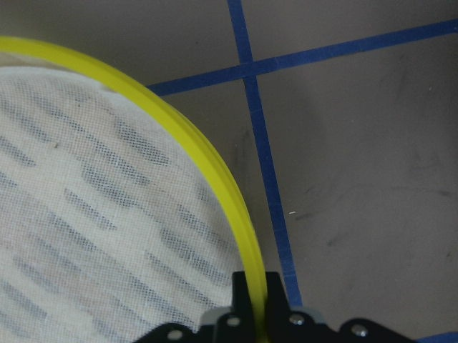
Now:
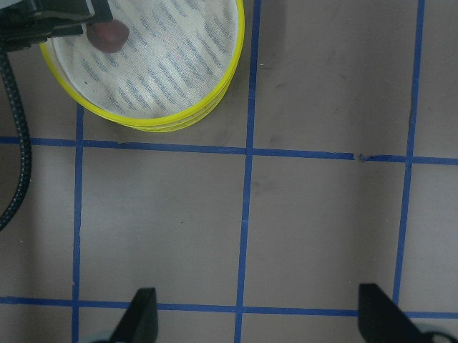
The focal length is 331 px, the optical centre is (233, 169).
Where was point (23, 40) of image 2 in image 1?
moved
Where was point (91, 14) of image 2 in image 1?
moved
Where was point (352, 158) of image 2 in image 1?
out of view
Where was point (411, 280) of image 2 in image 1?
out of view
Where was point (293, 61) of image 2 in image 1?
[348, 190]
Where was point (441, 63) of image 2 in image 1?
out of view
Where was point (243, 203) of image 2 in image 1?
out of view
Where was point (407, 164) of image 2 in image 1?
out of view
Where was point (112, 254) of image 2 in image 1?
out of view
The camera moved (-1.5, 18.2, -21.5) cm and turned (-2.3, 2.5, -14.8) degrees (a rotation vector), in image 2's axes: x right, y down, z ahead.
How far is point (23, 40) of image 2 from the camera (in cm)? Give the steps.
In image 1: it moved, so can't triangulate
Depth ≈ 26.2 cm
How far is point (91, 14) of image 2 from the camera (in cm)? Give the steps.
In image 1: it moved, so can't triangulate
Depth ≈ 26.4 cm
